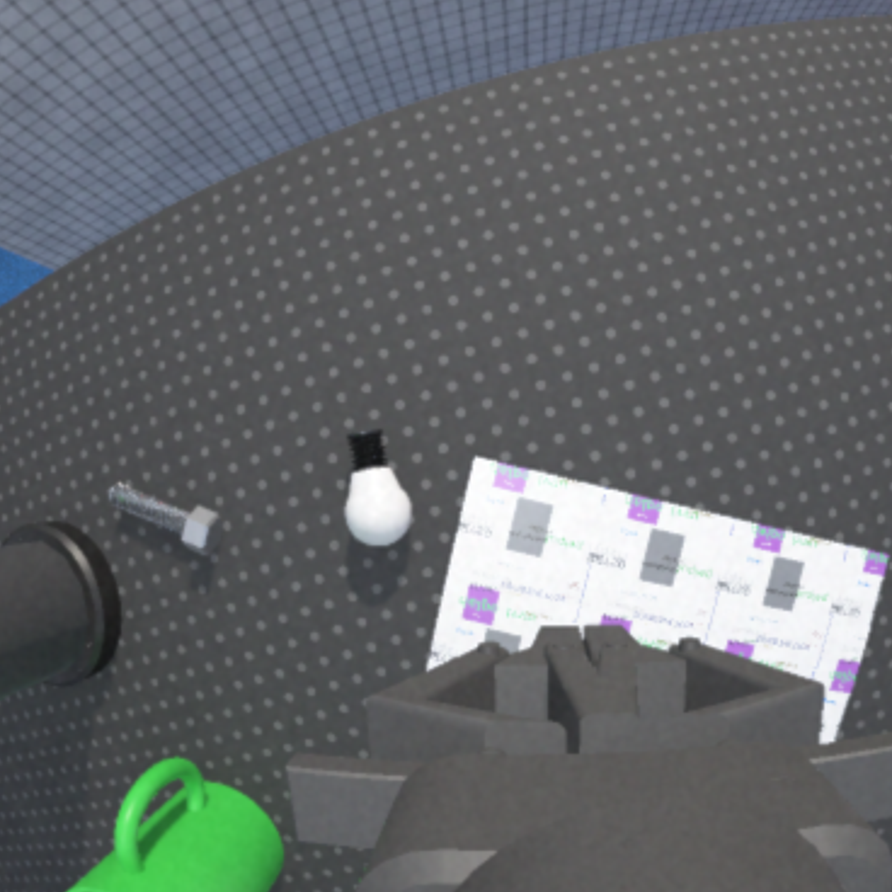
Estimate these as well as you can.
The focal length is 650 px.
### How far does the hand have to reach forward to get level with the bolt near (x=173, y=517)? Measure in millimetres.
approx. 119 millimetres

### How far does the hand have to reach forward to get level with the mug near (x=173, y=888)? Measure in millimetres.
approx. 42 millimetres

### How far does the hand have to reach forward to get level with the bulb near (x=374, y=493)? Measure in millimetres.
approx. 108 millimetres

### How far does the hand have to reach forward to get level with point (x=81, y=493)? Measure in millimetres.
approx. 133 millimetres

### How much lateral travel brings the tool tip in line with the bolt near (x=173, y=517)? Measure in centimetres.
left by 18.5 centimetres

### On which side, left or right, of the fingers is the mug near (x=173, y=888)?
left

